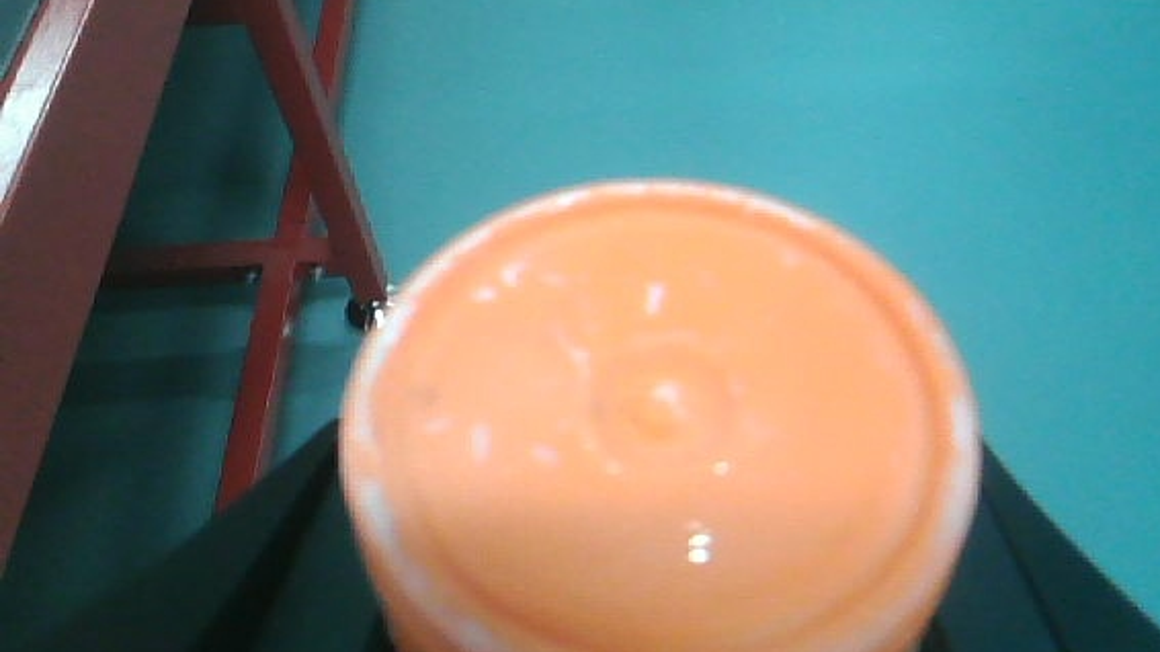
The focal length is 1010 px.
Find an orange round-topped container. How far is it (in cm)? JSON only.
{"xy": [663, 431], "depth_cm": 8.9}
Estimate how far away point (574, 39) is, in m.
1.742
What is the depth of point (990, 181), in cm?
148.5
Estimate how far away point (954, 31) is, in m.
1.721
